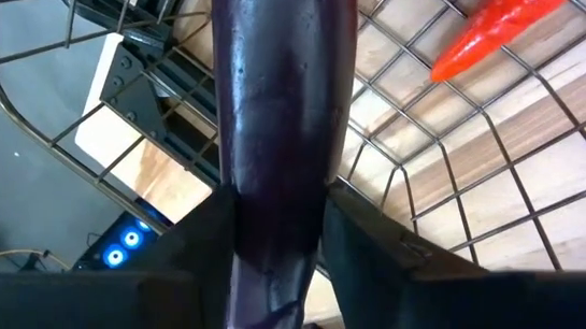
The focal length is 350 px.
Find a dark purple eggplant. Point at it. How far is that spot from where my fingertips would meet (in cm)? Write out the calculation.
Where the fingertips would meet: pixel (278, 199), depth ≈ 11.0 cm
Dark purple eggplant: pixel (284, 15), depth ≈ 7.9 cm
Forward = object depth − fingertip depth = 7.9 − 11.0 = -3.1 cm
Right of the fingertips ≈ -0.1 cm
Down from the fingertips ≈ -4.7 cm
Total distance = √(forward² + right² + down²) = √((-3.1)² + (-0.1)² + (-4.7)²) = 5.6 cm
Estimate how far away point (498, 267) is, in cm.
23.6
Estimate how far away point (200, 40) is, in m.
0.230
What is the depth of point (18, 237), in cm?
328.7
